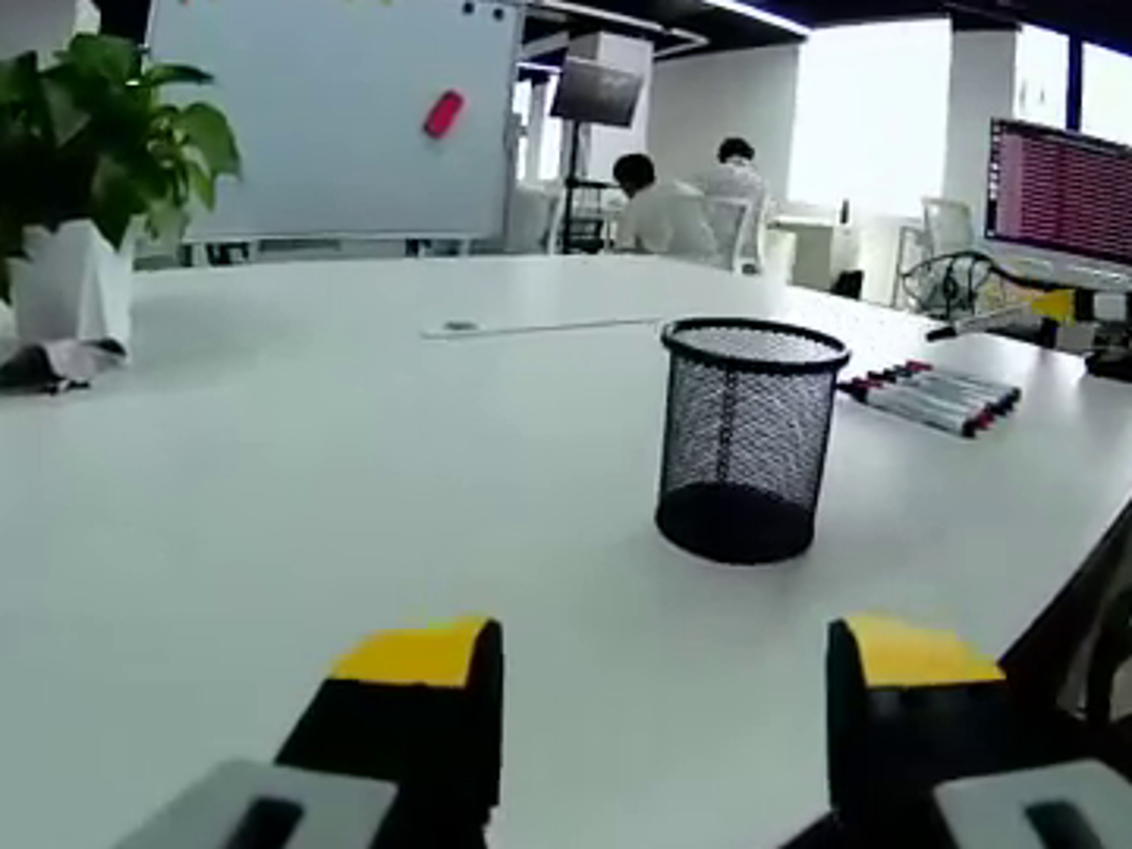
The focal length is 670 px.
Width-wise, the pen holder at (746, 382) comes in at 74 mm.
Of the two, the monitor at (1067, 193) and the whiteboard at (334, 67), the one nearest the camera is the monitor.
